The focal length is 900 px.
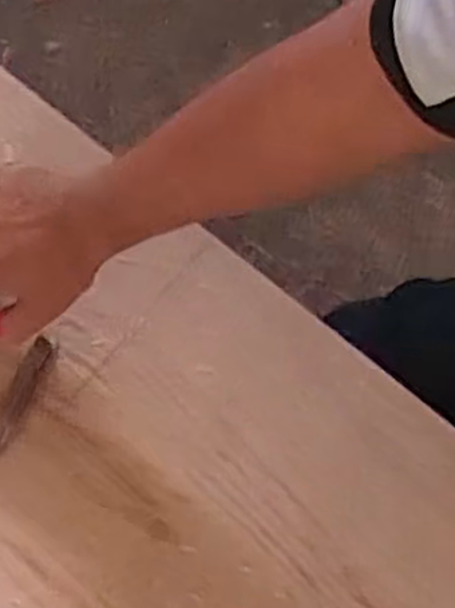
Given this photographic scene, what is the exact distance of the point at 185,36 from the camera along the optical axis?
5.599 feet

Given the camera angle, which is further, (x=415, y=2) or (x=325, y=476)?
(x=325, y=476)

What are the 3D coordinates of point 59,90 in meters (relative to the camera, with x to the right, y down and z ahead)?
(-0.321, -0.408, 1.670)

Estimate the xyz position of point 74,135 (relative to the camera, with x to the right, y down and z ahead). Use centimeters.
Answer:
(-13.2, -14.5, 75.6)

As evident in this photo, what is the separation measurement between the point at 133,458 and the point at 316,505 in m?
0.143

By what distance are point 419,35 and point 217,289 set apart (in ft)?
1.165

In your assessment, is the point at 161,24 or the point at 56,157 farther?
the point at 161,24

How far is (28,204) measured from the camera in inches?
24.10

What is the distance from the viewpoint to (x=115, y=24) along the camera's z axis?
1680mm

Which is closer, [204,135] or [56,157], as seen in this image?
[204,135]

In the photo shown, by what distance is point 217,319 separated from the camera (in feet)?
2.365

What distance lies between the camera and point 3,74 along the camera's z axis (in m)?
0.752

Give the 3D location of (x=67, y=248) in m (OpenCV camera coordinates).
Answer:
(-0.108, -0.038, 0.597)

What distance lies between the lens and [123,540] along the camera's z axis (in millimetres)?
685

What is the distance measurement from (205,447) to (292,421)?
70 mm

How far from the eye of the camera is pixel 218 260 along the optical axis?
2.396 feet

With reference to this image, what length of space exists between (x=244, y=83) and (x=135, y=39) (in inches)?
49.81

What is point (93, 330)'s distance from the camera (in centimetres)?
71.3

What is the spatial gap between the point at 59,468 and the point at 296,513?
18.3 centimetres

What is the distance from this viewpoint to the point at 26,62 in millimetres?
1642

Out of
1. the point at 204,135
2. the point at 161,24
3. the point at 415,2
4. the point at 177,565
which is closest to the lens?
the point at 415,2

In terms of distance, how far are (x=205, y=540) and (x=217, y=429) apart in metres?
0.083

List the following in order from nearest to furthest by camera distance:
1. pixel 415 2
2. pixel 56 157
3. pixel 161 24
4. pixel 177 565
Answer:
pixel 415 2
pixel 177 565
pixel 56 157
pixel 161 24
